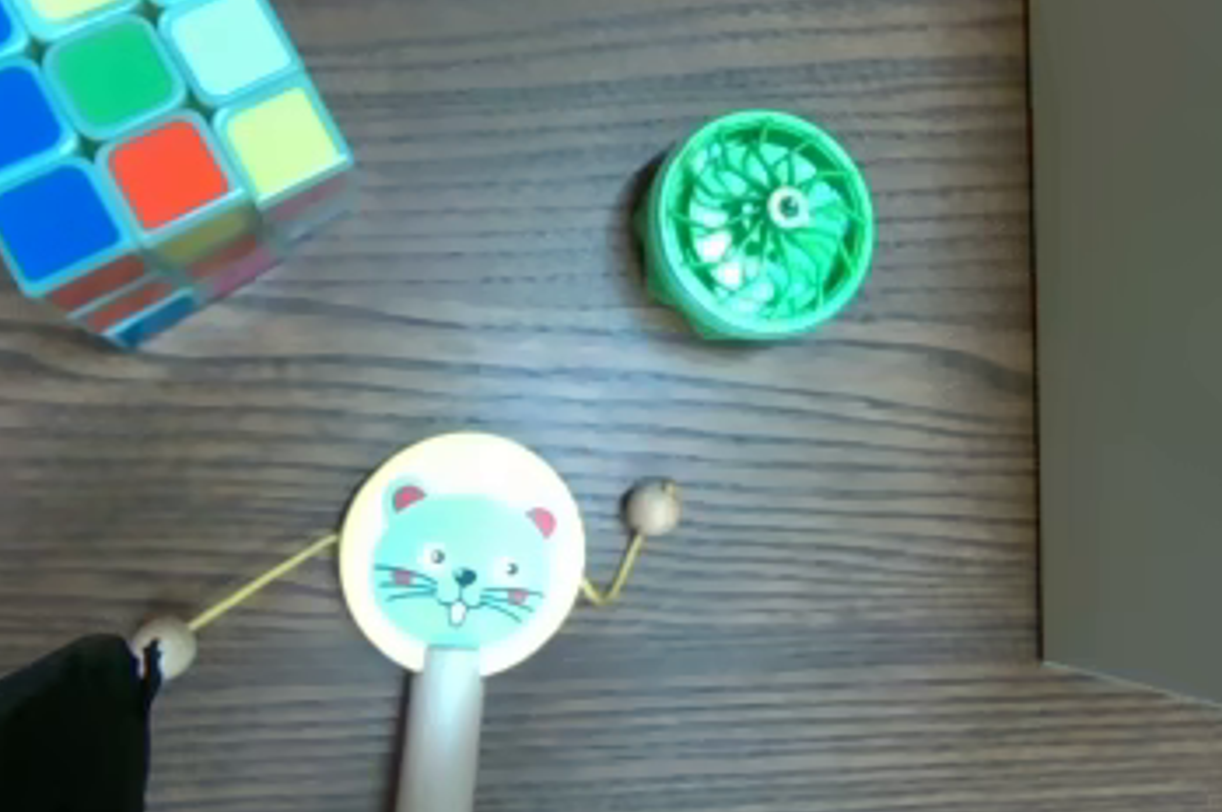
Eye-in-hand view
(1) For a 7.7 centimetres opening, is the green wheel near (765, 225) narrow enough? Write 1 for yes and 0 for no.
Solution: 1
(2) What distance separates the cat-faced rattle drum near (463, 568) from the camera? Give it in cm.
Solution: approximately 23.5 centimetres
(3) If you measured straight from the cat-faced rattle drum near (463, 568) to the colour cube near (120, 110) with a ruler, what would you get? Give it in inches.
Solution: approximately 4.3 inches
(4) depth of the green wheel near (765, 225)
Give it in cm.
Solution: approximately 25.2 centimetres
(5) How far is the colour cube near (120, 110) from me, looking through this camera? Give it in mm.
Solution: approximately 186 millimetres
